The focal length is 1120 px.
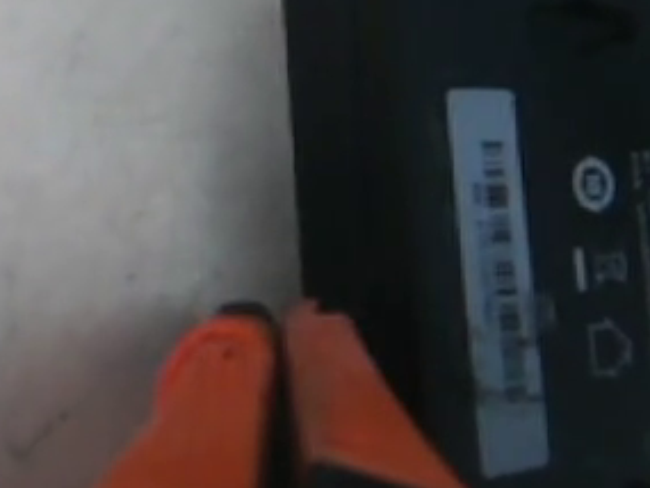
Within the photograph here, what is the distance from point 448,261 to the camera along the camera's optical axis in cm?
11.2

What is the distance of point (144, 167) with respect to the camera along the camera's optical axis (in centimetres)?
12.0

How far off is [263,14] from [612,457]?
61mm

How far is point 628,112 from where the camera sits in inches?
4.98

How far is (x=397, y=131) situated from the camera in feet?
0.366

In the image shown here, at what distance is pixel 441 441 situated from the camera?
111mm

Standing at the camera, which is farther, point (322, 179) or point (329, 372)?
point (322, 179)

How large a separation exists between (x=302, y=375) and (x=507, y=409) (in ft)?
0.080

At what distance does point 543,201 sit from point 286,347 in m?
0.032

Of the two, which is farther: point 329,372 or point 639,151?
point 639,151

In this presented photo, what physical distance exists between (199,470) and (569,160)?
2.22 inches

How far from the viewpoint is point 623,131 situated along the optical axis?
0.126 metres

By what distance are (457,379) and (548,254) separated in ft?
0.056

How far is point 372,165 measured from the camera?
0.378ft

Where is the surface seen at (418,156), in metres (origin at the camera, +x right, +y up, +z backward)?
(0.009, 0.009, -0.111)

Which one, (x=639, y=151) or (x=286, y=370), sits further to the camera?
(x=639, y=151)

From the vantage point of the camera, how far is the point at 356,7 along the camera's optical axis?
11.6 centimetres

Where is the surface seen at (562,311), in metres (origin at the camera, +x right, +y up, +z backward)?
(0.024, -0.007, -0.120)

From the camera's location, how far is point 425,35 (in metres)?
0.112

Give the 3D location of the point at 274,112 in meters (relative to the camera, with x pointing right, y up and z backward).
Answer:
(-0.006, 0.015, -0.129)
